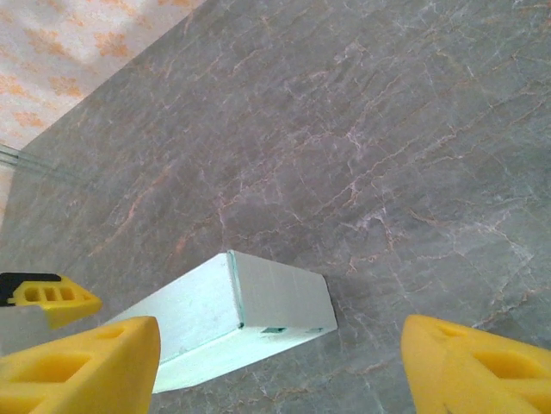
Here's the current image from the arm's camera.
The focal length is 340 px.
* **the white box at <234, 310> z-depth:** 16.3 centimetres
